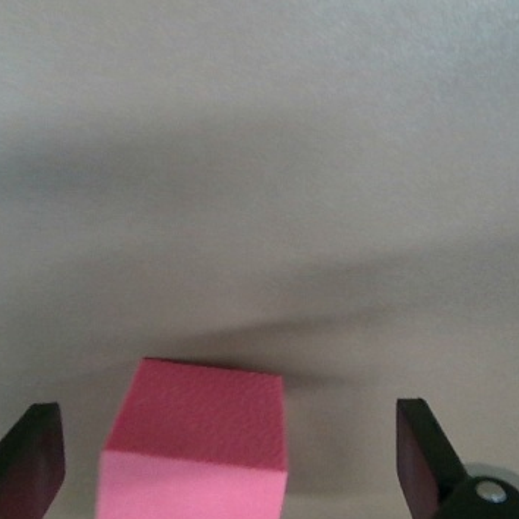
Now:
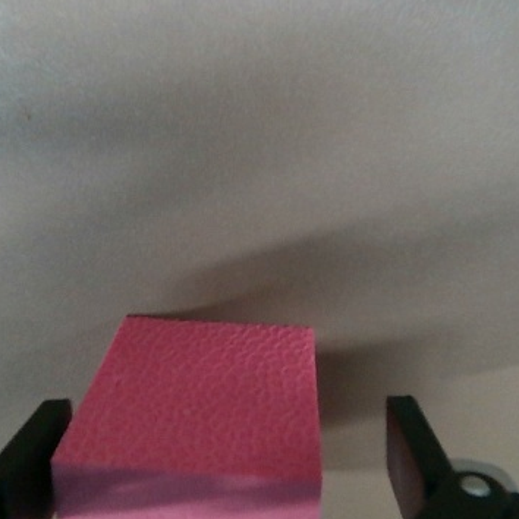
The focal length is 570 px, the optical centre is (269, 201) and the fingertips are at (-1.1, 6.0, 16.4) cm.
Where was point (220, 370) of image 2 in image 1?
[215, 399]
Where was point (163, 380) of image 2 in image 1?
[175, 404]
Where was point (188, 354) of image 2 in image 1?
[191, 387]
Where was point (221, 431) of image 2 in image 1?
[220, 439]
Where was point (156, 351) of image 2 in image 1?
[167, 384]
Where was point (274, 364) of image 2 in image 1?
[253, 397]
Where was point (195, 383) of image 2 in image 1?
[198, 406]
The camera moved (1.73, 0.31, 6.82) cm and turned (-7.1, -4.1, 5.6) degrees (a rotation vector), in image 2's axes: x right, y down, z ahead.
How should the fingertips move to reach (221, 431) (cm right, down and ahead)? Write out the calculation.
Match in image 1: (220, 439)
Lens distortion: small
Corrected for the turn = (220, 439) rotated by (7.1, 4.1, -5.6) degrees = (281, 361)
Shift in y = 361 − 431 = -70 px
Pixels from centre = 361 − 201 = 160 px
Depth = (focal length × move down − pixels from centre × move ahead) ÷ shift = (570 × 0.31 − 160 × 6.82) ÷ (-70) = (176.7 − 1091.2) ÷ (-70) = -914.5 ÷ (-70) = 13.1 cm
Right of the camera = (x − centre x) × depth ÷ focal length = (221 − 269) × 13.1 ÷ 570 = -1.1 cm
Down from the camera = (y − centre y) × depth ÷ focal length = (431 − 201) × 13.1 ÷ 570 = 5.3 cm
Offset = (right, down, depth) − fingertips = (-1.1, 5.3, 13.1) − (-1.1, 6.0, 16.4) = (0.0, -0.7, -3.3) cm
Between the fingers? maybe
